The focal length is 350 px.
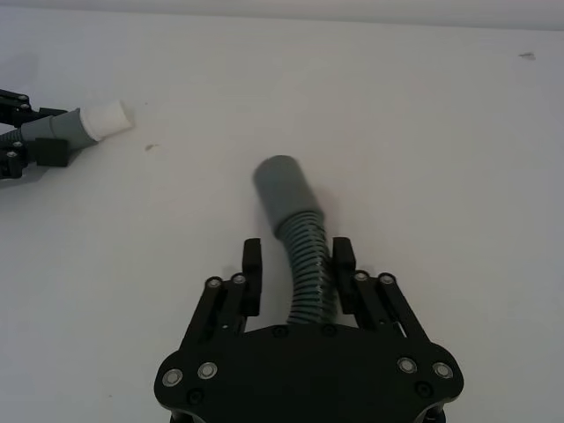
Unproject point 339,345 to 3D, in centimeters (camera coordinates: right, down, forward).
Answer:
(1.8, 4.3, 10.9)

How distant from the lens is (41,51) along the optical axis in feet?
1.05

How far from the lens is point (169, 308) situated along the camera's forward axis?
168mm

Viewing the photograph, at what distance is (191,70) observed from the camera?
282mm

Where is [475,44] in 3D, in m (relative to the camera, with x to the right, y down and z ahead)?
(0.153, -0.133, 0.274)

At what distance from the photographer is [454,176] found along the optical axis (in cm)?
20.1

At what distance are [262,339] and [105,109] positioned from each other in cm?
19.8

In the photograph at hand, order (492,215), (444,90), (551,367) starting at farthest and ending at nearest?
(444,90)
(492,215)
(551,367)

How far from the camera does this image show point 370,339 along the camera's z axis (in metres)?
0.11

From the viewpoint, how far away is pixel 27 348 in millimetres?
164

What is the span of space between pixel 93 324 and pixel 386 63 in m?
0.26

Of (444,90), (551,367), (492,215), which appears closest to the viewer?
(551,367)

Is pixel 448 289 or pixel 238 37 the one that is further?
pixel 238 37

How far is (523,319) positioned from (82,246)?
8.91 inches

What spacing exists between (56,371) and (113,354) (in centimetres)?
2.7

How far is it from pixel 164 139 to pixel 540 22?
316mm

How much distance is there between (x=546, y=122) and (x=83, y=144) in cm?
30.6

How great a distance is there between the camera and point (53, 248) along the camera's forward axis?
0.20 m

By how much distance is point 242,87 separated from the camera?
264 mm

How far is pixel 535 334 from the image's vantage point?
14.9 cm

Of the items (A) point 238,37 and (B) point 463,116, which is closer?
(B) point 463,116

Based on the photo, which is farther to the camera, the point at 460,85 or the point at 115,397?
the point at 460,85

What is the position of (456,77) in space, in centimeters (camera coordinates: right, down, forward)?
(12.6, -9.8, 25.2)
